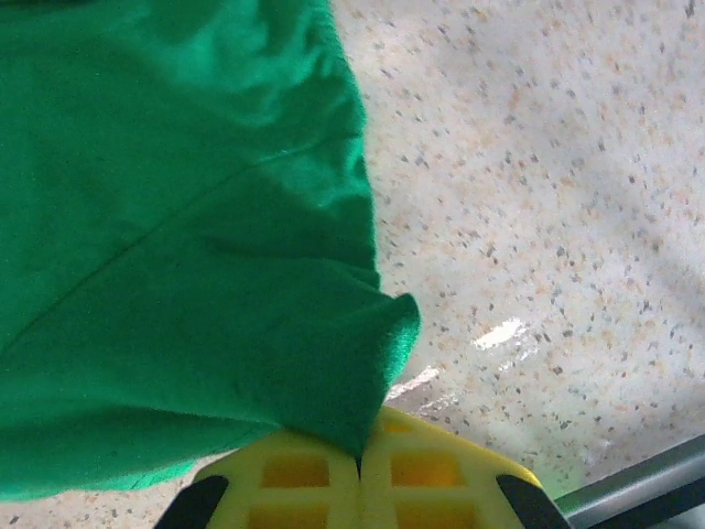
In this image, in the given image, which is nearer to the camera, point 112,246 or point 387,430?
point 387,430

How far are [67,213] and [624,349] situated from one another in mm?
231

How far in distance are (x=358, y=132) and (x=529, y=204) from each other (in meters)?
0.072

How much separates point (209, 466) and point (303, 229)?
0.113 metres

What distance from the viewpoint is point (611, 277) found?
17.0 cm

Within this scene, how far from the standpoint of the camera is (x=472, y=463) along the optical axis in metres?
0.066

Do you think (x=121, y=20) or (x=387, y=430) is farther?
(x=121, y=20)

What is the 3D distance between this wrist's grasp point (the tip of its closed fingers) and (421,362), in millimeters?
89

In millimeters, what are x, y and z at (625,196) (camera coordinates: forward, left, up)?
(166, -105, 28)

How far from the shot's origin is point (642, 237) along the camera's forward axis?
16.8 centimetres

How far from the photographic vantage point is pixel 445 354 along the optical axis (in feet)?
0.582

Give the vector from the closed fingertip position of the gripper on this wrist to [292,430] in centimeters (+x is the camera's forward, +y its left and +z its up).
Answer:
(-1.4, 1.3, 0.5)

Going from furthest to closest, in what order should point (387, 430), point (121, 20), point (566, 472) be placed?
point (566, 472), point (121, 20), point (387, 430)

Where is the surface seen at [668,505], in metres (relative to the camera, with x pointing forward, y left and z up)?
(0.178, -0.131, -0.098)

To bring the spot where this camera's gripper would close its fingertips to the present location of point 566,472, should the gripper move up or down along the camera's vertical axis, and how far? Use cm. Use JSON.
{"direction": "down", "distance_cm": 5.1}

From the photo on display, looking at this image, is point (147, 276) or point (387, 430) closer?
point (387, 430)

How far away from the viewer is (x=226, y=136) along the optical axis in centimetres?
16.7

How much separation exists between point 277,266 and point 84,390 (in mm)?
88

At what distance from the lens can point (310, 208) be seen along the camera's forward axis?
0.169m

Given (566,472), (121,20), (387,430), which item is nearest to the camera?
(387,430)

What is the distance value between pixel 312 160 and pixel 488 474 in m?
0.132

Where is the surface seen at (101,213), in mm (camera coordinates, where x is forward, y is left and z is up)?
(171, 101, 22)

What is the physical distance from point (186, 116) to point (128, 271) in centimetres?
6.6

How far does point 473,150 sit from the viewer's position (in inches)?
6.58

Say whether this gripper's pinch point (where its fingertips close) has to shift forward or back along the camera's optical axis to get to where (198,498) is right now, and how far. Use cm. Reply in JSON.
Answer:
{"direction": "back", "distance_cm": 3.5}

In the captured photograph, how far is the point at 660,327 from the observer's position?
17.2 centimetres

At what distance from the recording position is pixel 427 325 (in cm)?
17.6
